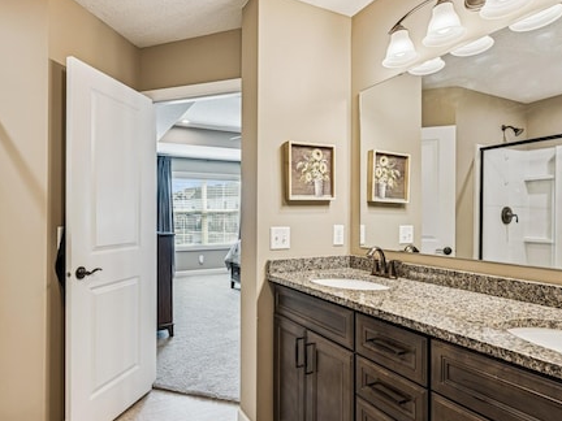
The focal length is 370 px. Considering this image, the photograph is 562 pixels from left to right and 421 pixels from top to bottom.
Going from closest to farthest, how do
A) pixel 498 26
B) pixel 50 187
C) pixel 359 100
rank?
1. pixel 498 26
2. pixel 50 187
3. pixel 359 100

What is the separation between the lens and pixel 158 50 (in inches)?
109

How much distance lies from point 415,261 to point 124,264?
175 cm

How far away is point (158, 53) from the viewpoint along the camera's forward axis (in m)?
2.77

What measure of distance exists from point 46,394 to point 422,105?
2.54 meters

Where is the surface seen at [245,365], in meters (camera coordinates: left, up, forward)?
(0.22, -0.94, 2.20)

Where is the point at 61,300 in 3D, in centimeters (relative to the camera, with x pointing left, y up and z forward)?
(127, -52, 202)

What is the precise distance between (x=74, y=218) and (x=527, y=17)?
2263mm

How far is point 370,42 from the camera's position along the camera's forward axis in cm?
229

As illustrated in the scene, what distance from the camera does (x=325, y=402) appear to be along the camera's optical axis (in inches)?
64.5

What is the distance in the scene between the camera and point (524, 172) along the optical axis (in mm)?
1555

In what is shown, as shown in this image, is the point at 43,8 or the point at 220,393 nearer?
the point at 43,8

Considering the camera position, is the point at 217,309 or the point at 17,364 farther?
the point at 217,309

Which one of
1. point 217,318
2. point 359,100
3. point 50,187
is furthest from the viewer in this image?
point 217,318

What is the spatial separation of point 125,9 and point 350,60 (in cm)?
144

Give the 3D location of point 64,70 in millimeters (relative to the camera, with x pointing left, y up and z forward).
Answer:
(1260, 810, 2061)

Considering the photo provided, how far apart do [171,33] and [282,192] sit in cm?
146

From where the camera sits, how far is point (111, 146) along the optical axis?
221cm

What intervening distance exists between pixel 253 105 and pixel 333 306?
3.99ft

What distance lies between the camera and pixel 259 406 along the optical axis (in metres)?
2.07

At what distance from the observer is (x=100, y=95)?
2127mm

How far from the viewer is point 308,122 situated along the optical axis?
7.39 feet

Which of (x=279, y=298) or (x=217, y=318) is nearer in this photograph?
(x=279, y=298)
